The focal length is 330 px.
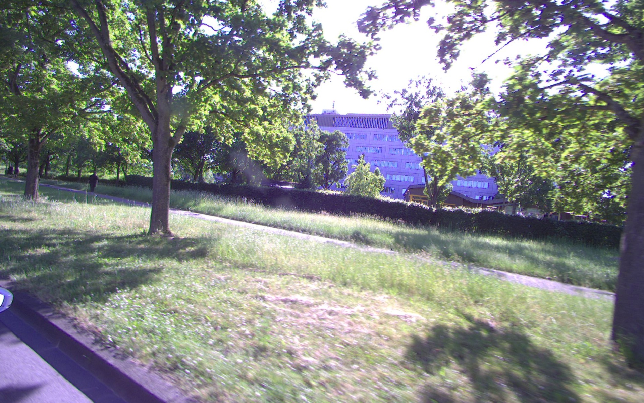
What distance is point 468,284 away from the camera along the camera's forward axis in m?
6.70

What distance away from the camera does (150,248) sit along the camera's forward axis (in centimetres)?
705

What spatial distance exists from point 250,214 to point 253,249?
11.9 m

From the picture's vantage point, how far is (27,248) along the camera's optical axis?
5863 millimetres

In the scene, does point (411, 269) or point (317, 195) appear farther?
point (317, 195)

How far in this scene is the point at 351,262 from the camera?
6454 millimetres

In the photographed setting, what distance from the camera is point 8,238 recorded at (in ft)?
20.6

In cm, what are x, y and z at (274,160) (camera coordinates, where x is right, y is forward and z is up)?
(-195, 1319, 190)

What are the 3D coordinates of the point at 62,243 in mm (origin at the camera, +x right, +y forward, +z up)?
(-5264, 6684, -638)

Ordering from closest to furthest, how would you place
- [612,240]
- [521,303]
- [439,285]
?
[521,303], [439,285], [612,240]

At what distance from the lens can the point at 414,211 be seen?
28983 mm

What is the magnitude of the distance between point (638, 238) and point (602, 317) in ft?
5.10

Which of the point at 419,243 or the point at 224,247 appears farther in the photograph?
the point at 419,243

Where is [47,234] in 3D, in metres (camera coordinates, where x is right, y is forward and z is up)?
(-6.11, 7.32, -0.50)

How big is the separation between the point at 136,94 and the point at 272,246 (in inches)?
211

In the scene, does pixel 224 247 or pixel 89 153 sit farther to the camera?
pixel 89 153

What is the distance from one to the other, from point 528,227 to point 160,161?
2717 cm

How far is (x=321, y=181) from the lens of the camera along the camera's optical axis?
146 ft

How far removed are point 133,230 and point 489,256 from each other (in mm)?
11701

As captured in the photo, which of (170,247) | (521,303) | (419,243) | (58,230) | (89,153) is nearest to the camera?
(521,303)

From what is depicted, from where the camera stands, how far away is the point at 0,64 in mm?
10730

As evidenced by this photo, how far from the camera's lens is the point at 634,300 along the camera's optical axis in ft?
13.0

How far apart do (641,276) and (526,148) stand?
4.79m
